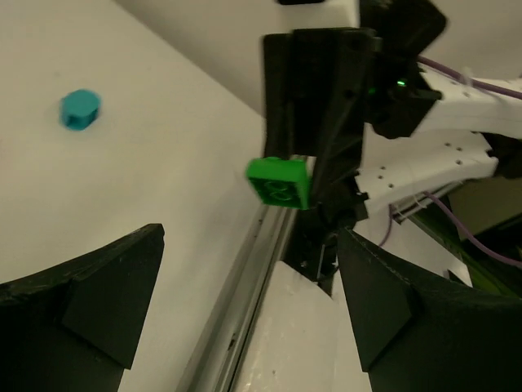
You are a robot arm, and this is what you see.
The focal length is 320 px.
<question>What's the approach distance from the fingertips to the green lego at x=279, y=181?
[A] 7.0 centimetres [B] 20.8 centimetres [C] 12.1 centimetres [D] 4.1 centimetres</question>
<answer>[D]</answer>
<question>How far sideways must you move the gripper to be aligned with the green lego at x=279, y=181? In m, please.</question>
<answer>0.016 metres right</answer>
